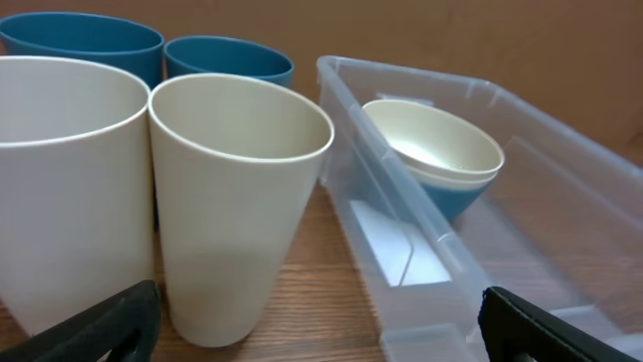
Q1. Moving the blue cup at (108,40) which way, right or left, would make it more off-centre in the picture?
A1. left

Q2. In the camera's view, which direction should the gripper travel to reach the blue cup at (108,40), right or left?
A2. left

